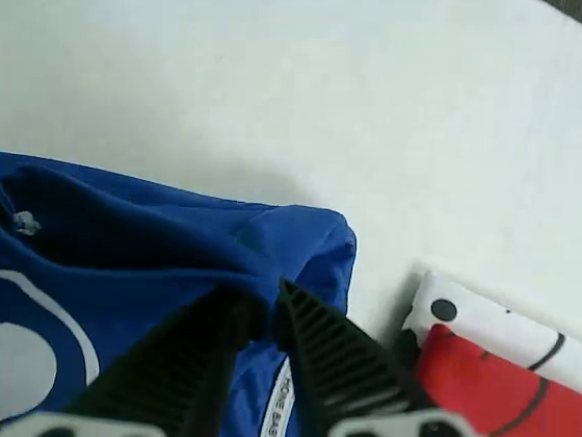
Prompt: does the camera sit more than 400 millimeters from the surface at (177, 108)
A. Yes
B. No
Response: B

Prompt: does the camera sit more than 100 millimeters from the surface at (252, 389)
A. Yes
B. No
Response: A

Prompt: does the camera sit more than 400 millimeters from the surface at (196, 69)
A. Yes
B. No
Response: B

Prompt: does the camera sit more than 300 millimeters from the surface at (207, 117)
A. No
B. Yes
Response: A

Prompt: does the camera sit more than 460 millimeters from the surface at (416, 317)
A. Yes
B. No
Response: B

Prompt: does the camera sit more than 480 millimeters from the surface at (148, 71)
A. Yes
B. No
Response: B

